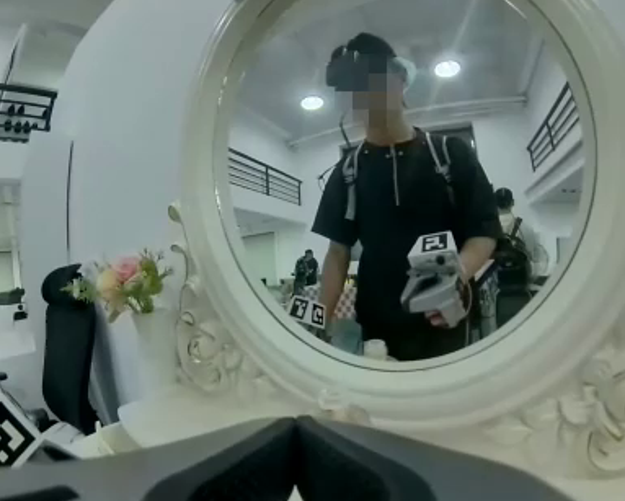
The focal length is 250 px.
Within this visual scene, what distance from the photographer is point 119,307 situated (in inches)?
13.26

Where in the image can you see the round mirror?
(400,190)

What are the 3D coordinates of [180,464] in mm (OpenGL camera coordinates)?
(-38, -61, -49)

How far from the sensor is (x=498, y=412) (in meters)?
0.154

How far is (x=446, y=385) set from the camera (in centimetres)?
17.9

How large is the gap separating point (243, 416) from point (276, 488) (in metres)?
0.284

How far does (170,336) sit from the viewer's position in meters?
0.417

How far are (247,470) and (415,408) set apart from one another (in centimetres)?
18.4

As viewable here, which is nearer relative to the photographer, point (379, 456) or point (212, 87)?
point (379, 456)

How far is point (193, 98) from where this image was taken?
1.140ft

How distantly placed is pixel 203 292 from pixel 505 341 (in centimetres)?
36.4

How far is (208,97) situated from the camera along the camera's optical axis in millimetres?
350

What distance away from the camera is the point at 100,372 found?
2.371 feet

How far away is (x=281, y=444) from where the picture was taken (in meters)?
0.078

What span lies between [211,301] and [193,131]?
265 mm

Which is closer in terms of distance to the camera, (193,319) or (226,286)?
(226,286)

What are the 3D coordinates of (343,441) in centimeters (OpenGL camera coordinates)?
(1.3, -6.8, -7.2)

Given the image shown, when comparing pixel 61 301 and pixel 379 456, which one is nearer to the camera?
pixel 379 456
